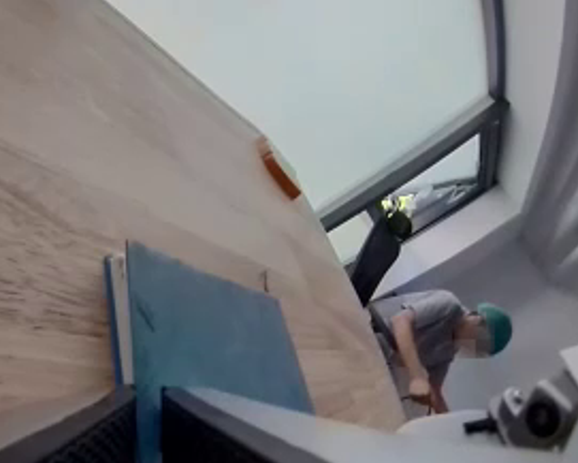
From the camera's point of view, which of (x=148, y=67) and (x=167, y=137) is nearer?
(x=167, y=137)

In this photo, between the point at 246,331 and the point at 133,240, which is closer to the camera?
the point at 133,240

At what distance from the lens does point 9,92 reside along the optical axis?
0.115 m

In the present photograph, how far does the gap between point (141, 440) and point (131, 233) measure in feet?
0.324

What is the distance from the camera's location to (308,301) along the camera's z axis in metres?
0.354

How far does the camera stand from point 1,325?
69mm

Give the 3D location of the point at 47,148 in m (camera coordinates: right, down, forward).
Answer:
(-0.114, -0.043, 0.124)

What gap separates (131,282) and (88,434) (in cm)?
6.6

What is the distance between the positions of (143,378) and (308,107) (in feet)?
4.024

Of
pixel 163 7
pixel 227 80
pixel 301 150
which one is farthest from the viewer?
pixel 301 150

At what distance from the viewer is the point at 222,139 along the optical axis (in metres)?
0.415

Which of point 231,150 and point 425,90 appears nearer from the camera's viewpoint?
point 231,150

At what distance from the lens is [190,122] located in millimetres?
342

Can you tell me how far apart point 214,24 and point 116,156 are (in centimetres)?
84.2

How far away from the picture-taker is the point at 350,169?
1635 millimetres

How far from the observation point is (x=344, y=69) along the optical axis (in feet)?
3.763

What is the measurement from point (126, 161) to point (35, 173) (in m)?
0.076

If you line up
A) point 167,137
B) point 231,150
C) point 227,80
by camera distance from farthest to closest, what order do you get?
point 227,80
point 231,150
point 167,137

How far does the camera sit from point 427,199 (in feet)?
8.001

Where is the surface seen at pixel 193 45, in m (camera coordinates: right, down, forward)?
(-0.239, -0.543, 0.836)

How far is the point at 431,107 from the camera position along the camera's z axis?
153.8 cm

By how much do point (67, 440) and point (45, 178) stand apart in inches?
4.45

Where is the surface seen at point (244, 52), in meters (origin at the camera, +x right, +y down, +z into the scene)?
(-0.103, -0.547, 0.927)
